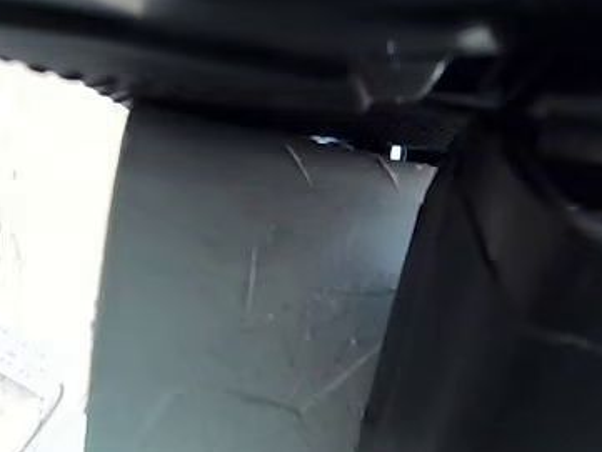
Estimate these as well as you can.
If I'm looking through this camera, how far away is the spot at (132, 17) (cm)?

5.2 cm

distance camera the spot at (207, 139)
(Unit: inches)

3.0 in

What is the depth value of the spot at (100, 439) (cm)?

7.6 cm

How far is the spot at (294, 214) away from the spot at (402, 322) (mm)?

23 mm

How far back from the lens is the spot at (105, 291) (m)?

0.075 m

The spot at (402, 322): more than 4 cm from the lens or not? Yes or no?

Yes

